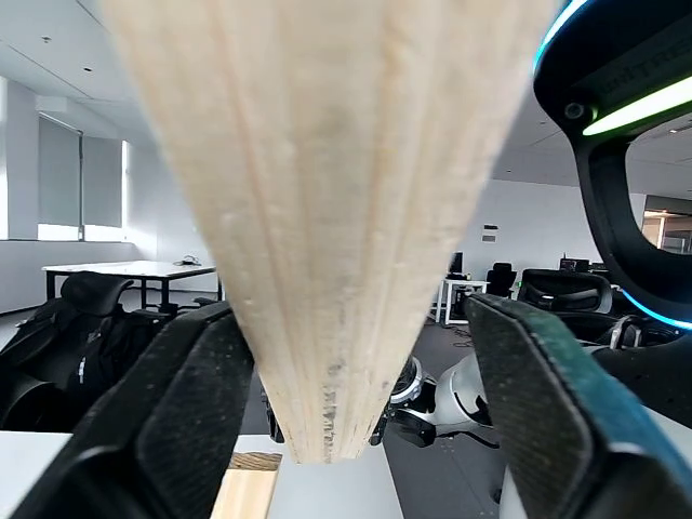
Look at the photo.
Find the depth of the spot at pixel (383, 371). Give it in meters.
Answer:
Approx. 0.080 m.
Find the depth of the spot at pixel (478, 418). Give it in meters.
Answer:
Approx. 0.336 m.
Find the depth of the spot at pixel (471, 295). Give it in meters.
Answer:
Approx. 0.094 m.
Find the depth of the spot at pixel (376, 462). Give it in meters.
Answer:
Approx. 0.580 m.
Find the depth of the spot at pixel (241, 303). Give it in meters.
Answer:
Approx. 0.061 m.
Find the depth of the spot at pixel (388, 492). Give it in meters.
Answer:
Approx. 0.512 m.
